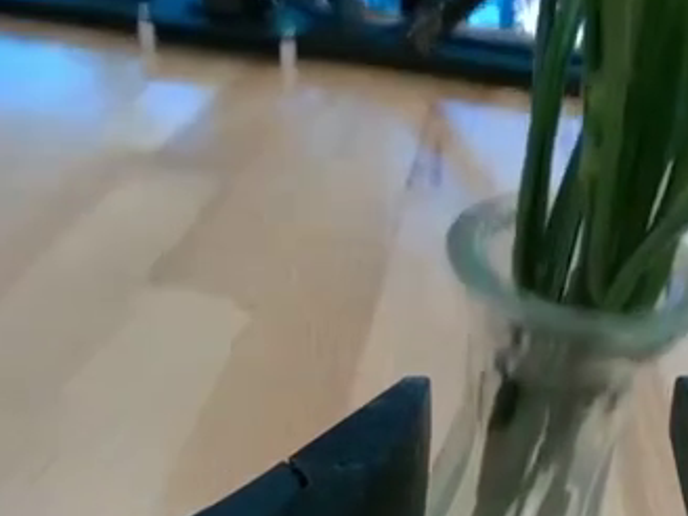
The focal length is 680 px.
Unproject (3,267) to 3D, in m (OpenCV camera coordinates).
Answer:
(-0.138, 0.005, 0.311)

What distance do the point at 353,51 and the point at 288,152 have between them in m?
0.171

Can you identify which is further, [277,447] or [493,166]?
[493,166]

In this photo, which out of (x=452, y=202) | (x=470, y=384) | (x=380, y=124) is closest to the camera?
(x=470, y=384)

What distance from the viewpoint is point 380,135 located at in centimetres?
45.1

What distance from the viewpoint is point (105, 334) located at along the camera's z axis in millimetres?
277

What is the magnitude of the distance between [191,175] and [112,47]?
22.9 centimetres

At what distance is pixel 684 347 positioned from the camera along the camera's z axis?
0.277 meters

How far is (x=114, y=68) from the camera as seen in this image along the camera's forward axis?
524mm

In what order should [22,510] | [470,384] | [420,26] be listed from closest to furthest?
[22,510] < [470,384] < [420,26]

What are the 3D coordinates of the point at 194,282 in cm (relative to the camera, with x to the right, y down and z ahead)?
(-6.2, 1.1, 30.6)

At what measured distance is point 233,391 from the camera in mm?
251

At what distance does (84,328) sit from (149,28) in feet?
1.134

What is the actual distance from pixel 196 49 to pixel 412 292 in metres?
0.349

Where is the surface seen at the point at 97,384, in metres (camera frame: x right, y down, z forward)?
(-0.084, 0.045, 0.254)

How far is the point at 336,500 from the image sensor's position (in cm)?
6.6

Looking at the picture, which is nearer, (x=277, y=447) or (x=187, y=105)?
(x=277, y=447)

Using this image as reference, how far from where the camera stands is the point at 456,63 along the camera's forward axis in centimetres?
54.1

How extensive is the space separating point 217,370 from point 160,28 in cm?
38.4

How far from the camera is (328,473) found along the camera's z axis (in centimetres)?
7.2

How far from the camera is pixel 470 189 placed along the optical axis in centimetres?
39.1

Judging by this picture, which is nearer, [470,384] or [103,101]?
[470,384]

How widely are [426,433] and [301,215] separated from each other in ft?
0.886
